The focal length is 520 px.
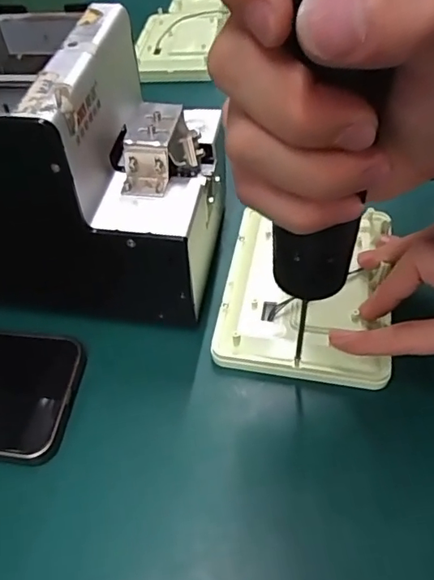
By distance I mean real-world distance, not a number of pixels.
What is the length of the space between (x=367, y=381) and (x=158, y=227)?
0.141m

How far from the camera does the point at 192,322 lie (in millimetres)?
326

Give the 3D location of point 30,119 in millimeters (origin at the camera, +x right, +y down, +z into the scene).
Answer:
(-85, -76, 229)

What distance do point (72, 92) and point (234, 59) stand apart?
12.1 centimetres

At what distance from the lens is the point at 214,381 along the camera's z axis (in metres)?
0.312

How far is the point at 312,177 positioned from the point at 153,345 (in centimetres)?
17.9

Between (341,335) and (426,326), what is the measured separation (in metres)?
0.045

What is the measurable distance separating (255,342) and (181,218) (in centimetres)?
8.4

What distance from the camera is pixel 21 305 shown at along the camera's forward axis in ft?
1.121

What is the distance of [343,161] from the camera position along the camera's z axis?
0.172 m

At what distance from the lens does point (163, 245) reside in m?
0.273

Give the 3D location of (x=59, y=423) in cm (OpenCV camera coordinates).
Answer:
(-8.9, 7.4, 28.3)

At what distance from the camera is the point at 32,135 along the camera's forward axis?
0.766ft

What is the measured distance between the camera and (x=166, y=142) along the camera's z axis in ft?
0.945

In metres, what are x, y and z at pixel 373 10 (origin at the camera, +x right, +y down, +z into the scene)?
(0.037, -0.068, 0.134)

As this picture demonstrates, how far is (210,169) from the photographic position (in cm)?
32.5

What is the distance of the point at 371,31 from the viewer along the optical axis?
135mm
